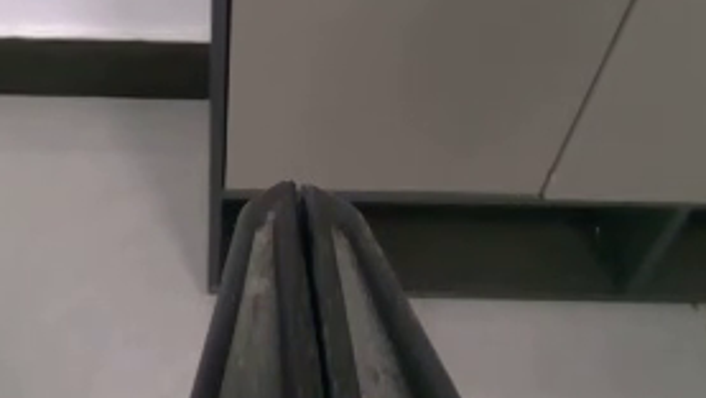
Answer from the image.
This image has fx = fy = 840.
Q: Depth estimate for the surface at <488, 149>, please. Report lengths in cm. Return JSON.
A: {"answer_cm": 49.0}
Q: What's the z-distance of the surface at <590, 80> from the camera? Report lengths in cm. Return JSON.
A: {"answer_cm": 46.5}
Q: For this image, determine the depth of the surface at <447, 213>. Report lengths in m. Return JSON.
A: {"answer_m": 0.641}
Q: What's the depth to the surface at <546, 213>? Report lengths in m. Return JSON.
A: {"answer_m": 0.655}
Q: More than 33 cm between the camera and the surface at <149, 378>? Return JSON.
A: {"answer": true}
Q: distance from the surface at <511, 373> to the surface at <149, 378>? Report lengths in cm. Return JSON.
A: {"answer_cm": 24.0}
